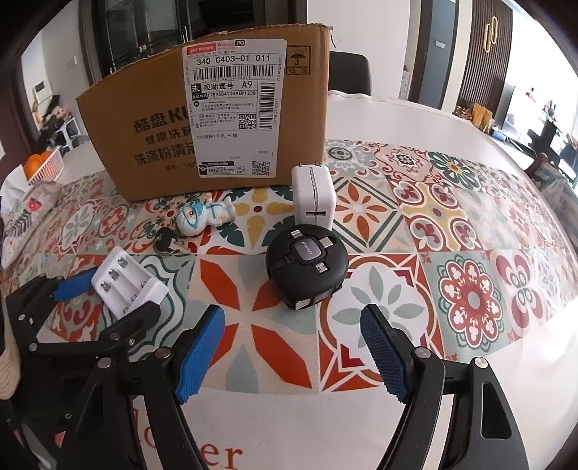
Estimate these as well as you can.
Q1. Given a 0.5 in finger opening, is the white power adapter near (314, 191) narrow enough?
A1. No

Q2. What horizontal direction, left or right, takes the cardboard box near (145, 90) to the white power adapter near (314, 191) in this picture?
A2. Right

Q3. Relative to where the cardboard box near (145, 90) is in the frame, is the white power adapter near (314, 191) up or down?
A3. Down

